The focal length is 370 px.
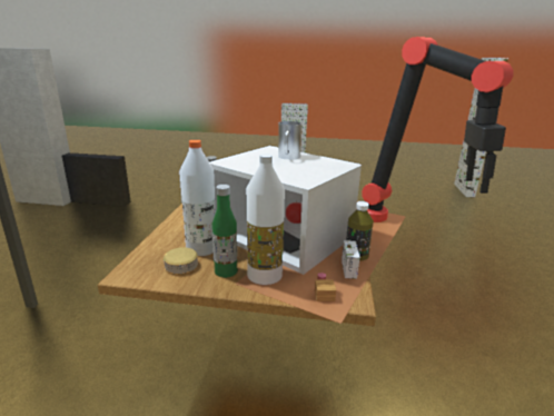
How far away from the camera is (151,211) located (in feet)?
9.057

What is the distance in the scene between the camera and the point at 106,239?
7.673ft

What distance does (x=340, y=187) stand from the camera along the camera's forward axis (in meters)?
0.978

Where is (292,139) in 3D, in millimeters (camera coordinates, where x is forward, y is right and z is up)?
(1059, 44, 198)

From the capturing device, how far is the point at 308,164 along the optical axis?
1045 millimetres

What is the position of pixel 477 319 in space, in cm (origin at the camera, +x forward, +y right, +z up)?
(170.7, 92.7, -51.6)

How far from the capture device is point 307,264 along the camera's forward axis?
93.8cm

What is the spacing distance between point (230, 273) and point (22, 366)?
1075mm

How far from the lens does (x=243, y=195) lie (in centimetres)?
116.7

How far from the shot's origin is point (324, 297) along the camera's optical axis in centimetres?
83.1

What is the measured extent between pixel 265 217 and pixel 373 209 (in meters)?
0.545

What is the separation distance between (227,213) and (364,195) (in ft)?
1.823

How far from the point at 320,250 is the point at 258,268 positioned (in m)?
0.194

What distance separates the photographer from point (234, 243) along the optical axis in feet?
2.922

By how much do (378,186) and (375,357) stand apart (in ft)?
2.392

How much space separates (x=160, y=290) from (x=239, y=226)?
0.359 meters

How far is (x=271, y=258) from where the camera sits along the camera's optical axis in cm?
86.6

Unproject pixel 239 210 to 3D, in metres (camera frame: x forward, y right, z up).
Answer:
(1.174, -0.120, -0.009)
